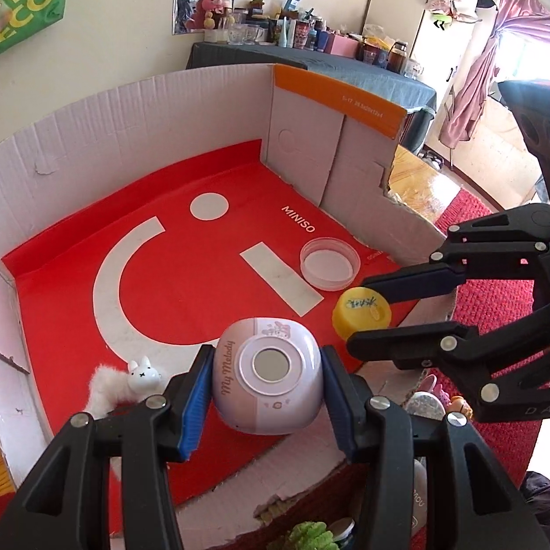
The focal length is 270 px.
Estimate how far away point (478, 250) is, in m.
0.106
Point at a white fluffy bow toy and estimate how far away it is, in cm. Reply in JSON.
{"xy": [111, 388], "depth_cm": 11.2}
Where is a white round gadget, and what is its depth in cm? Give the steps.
Location: (267, 376)
Edge pixels: (213, 376), (322, 376)
Size in the image = 322 - 213 = 109 px
Real size ≈ 4.2 cm
Distance from the camera = focal length × real size / size in the image = 270 × 4.2 / 109 = 10.4 cm
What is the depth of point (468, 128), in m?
1.636
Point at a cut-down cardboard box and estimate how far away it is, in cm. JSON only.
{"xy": [324, 134], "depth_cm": 18.6}
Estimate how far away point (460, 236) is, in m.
0.124
